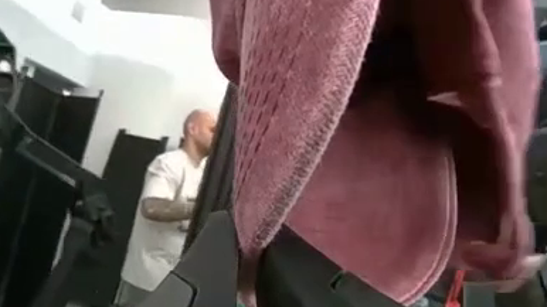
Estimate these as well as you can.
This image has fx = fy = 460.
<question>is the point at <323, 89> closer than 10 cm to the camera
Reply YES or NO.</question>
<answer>YES</answer>
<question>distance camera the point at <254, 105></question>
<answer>About 9 cm</answer>
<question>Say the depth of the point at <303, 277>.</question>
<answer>About 7 cm</answer>
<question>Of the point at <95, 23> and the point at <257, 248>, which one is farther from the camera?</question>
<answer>The point at <95, 23></answer>
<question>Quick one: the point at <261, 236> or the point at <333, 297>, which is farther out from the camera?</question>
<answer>The point at <261, 236></answer>
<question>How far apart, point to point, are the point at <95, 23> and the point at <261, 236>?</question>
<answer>About 404 cm</answer>
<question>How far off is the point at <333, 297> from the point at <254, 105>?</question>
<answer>About 4 cm</answer>
